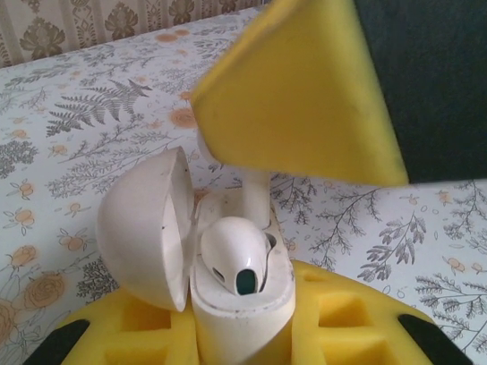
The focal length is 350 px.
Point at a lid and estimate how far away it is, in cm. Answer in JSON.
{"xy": [145, 230], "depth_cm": 5.7}
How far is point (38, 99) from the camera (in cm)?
45.5
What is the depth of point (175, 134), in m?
0.420
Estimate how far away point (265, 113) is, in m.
0.061
